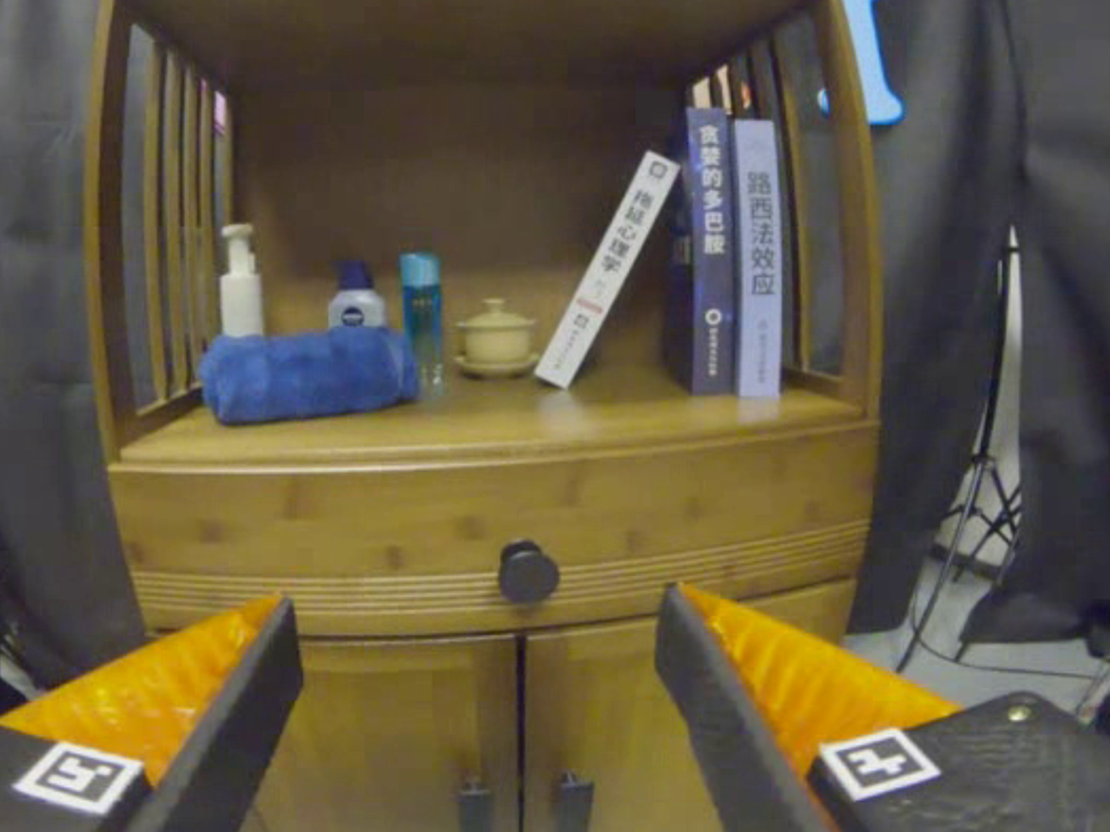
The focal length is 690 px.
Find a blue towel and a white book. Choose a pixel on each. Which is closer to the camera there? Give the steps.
Blue towel: at (329, 371), depth ≈ 53.0 cm
White book: at (594, 303), depth ≈ 62.0 cm
Depths: 53.0 < 62.0
Closer: blue towel
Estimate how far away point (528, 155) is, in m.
0.781
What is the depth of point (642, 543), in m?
0.440
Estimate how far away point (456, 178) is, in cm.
77.5
